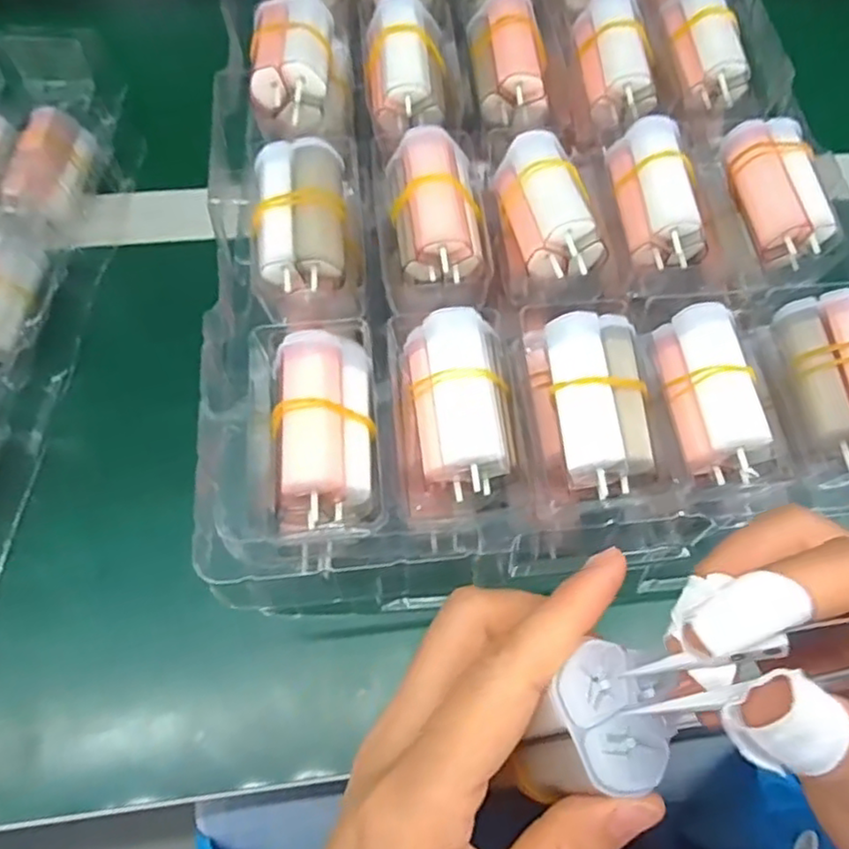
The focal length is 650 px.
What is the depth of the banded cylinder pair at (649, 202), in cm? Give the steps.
Opposite edges: (645, 116), (682, 269)
True size ≈ 7.0 cm
Apparent size = √((682 - 645)² + (269 - 116)²) = 157 px
Depth = focal length · true size / apparent size = 650 · 7.0 / 157 = 29.0 cm
